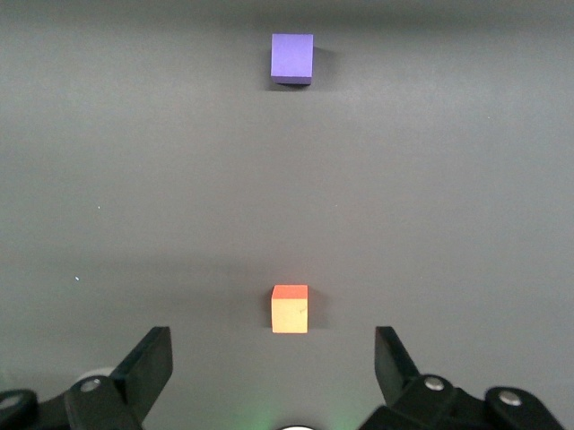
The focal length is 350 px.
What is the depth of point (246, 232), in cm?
62.8
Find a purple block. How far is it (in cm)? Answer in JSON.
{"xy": [291, 49], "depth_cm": 51.8}
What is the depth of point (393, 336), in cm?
13.9
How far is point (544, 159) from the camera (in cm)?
57.6
